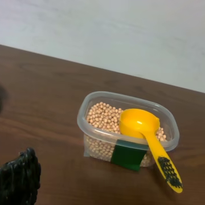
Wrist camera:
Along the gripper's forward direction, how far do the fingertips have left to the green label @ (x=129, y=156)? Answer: 5.7 in
